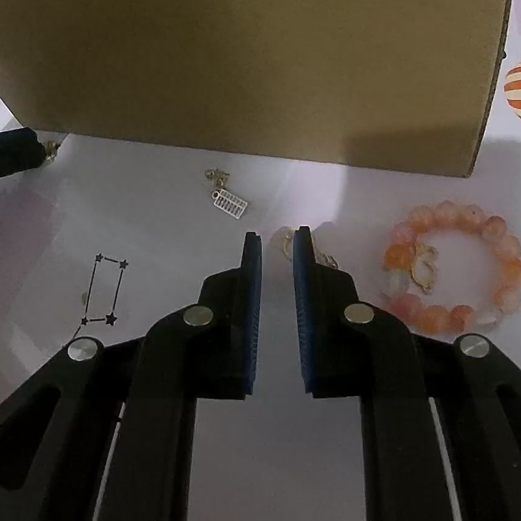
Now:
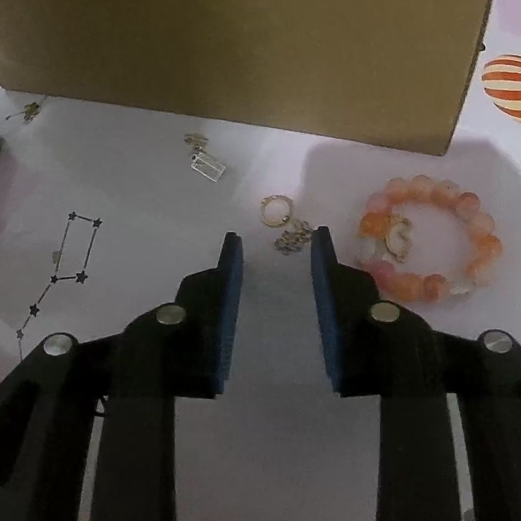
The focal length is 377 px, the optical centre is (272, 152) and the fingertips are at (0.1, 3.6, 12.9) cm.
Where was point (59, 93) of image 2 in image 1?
[78, 131]
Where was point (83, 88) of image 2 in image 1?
[102, 126]
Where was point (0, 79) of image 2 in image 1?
[19, 118]
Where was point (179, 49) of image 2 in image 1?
[193, 86]
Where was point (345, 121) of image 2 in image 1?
[364, 149]
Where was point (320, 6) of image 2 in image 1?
[330, 35]
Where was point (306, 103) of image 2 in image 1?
[324, 132]
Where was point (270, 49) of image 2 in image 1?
[283, 80]
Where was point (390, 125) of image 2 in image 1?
[411, 151]
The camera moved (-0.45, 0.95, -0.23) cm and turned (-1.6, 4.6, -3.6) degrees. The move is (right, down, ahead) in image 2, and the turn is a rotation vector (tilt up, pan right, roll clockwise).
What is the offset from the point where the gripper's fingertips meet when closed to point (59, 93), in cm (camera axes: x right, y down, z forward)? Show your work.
Same point in image 1: (78, 131)
Lens distortion: too large to triangulate
Estimated depth ≈ 20.8 cm
Right of the camera ≈ -13.5 cm
Down from the camera ≈ -3.7 cm
From the fingertips = (right, down, depth) − fingertips = (-13.5, -3.7, 20.8) − (0.1, 3.6, 12.9) = (-13.6, -7.3, 7.9) cm
Between the fingers? no
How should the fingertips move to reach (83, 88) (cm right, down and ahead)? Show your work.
Same point in image 1: (102, 126)
Lens distortion: too large to triangulate
Estimated depth ≈ 19.4 cm
Right of the camera ≈ -10.8 cm
Down from the camera ≈ -3.7 cm
From the fingertips = (right, down, depth) − fingertips = (-10.8, -3.7, 19.4) − (0.1, 3.6, 12.9) = (-10.9, -7.3, 6.5) cm
Between the fingers? no
